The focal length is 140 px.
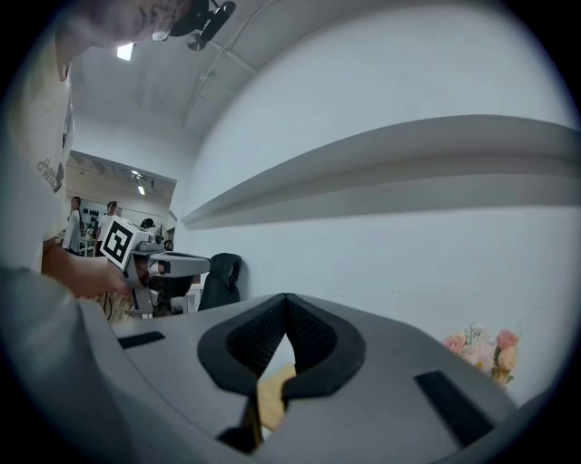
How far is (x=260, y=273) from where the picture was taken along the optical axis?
2.128ft

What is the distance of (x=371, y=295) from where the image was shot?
1.099 feet

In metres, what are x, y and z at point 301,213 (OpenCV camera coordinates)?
(0.050, -0.060, 0.543)

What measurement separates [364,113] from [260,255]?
67.6 centimetres

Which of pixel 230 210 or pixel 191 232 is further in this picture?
pixel 191 232

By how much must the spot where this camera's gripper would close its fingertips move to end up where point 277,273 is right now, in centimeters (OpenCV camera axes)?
(-4.4, 14.2, 47.1)

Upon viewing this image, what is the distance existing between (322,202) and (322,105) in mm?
332

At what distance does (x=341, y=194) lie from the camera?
1.459 feet

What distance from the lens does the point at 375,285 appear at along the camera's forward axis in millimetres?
335

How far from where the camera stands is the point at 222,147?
940 millimetres

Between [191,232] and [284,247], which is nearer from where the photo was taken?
[284,247]

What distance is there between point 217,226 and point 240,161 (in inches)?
26.59

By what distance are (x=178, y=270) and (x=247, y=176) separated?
46.7cm

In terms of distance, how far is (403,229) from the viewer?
310 mm

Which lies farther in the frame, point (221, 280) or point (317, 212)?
point (221, 280)

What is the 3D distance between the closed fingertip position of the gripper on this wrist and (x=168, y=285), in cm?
24.7

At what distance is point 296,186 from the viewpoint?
58.1 cm

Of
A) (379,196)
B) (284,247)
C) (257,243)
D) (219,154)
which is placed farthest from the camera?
(219,154)

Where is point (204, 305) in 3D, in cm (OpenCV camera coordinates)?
(-55.2, 50.7, 74.6)

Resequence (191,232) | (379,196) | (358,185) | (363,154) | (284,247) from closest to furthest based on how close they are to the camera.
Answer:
1. (363,154)
2. (379,196)
3. (358,185)
4. (284,247)
5. (191,232)

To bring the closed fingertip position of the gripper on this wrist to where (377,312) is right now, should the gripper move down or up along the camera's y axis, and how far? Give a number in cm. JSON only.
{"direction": "down", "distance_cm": 18.4}

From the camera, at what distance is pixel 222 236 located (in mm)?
997

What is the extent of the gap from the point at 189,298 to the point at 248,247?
164.8 centimetres

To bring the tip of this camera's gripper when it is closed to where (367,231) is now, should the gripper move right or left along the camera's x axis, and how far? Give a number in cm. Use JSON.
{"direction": "right", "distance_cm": 23.9}

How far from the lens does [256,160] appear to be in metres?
0.53

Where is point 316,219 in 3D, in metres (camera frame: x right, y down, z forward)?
(0.099, -0.032, 0.495)

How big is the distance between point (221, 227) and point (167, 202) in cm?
456.4
